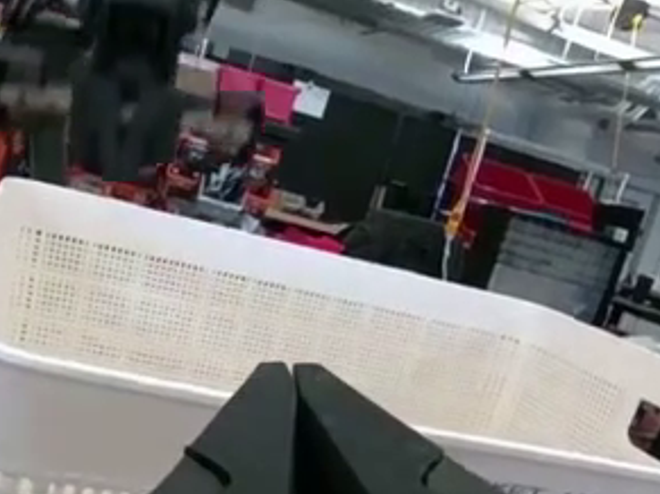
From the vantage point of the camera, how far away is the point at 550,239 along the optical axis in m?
2.666

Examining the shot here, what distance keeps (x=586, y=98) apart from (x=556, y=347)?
5652mm

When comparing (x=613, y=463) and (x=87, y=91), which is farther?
(x=87, y=91)

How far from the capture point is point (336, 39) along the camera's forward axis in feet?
17.058

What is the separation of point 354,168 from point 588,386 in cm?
441.4

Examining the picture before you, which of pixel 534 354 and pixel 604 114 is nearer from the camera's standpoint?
pixel 534 354

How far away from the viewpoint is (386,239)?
3.164 meters

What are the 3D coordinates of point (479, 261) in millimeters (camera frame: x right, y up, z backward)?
(513, -54, -2705)

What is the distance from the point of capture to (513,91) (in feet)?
18.454

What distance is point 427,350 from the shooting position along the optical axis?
0.498 m

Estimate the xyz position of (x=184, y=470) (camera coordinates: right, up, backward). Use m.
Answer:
(-0.014, -0.021, -0.069)

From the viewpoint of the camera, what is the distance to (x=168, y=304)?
427 millimetres

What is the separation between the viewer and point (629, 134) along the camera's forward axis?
5.864 m

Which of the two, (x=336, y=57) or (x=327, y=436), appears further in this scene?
(x=336, y=57)

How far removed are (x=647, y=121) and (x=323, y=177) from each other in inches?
103.89

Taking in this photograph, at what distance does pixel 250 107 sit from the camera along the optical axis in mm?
497

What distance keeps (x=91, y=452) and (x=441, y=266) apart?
2972mm

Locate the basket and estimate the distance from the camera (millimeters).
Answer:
(257, 320), 451 millimeters
